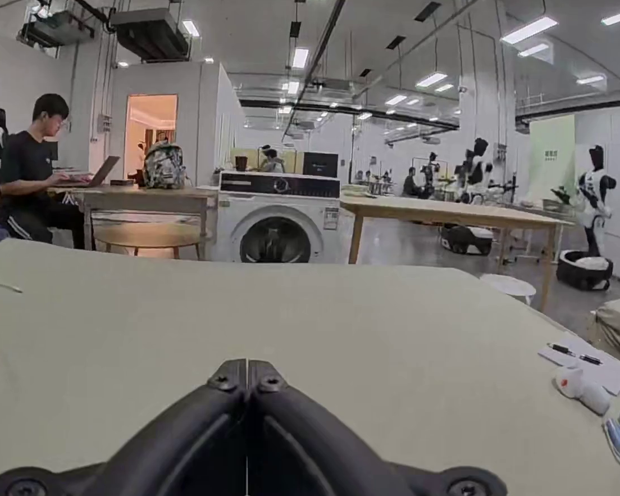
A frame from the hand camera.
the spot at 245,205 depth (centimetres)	147
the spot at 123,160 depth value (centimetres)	565
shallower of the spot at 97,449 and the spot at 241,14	spot at 97,449
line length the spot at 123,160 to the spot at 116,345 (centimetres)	658
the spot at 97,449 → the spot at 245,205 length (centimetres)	129
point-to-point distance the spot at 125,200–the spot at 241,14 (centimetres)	780
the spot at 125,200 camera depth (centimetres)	149
